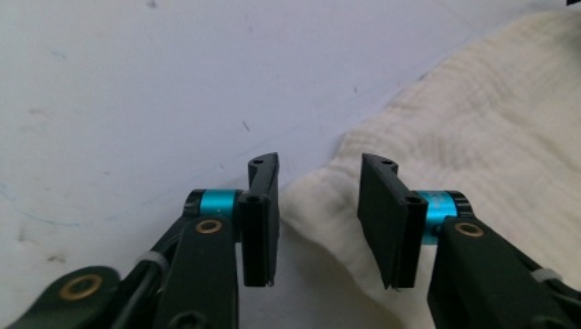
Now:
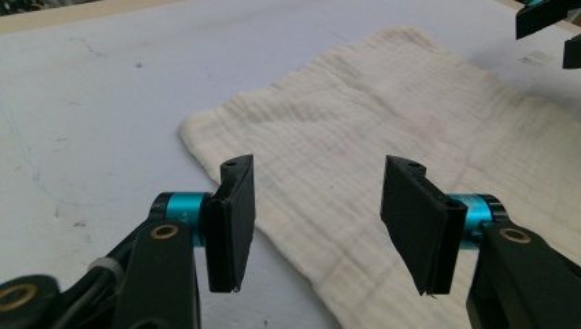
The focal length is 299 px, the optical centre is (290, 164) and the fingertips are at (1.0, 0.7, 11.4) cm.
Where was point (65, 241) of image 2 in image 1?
[32, 287]
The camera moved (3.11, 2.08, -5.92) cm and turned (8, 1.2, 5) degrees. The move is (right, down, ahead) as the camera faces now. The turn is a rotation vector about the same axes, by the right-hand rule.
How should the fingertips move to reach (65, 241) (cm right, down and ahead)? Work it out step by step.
In image 1: (32, 287)
Lens distortion: small
With the camera's turn undone = (32, 287) rotated by (-8, -1.2, -5) degrees = (15, 368)
Disparity in y = 368 - 241 = 127 px
Pixels from centre = 368 - 164 = 204 px
Depth = (focal length * move down - pixels from centre * move ahead) / disparity = (299 * 2.08 - 204 * (-5.92)) / 127 = (621.92 - (-1207.68)) / 127 = 1829.6 / 127 = 14.4 cm
Right of the camera ≈ -11.0 cm
Down from the camera ≈ 3.8 cm
From the fingertips = (right, down, depth) - fingertips = (-11.0, 3.8, 14.4) - (1.0, 0.7, 11.4) = (-12.0, 3.1, 3.0) cm
Would the fingertips close on that exact spot? no
